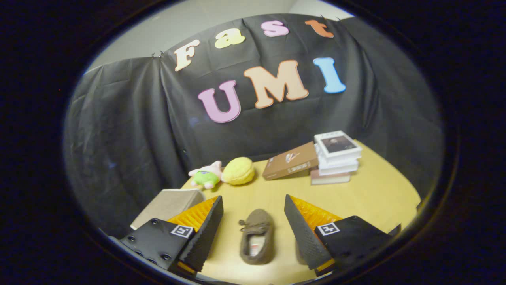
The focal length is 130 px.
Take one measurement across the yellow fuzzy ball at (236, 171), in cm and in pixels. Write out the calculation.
Actual span ≈ 16.4 cm
Edges: (221, 175), (253, 167)
Span in the image = √((253 - 221)² + (175 - 167)²) = 33 px
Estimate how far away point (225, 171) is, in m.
0.62
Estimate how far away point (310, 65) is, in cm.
60.0
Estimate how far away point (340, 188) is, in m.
0.41
